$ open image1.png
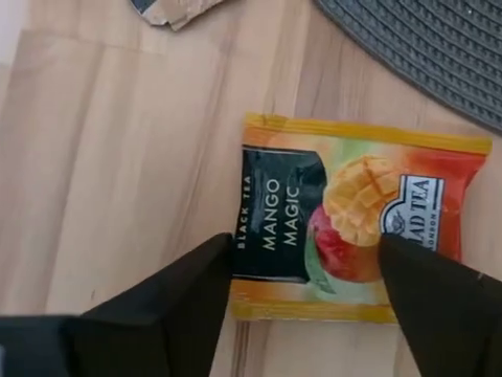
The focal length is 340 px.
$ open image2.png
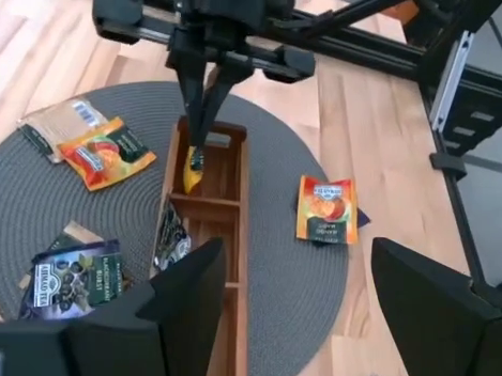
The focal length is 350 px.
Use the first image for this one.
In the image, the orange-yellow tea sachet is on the right.
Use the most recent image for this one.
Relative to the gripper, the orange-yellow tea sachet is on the right.
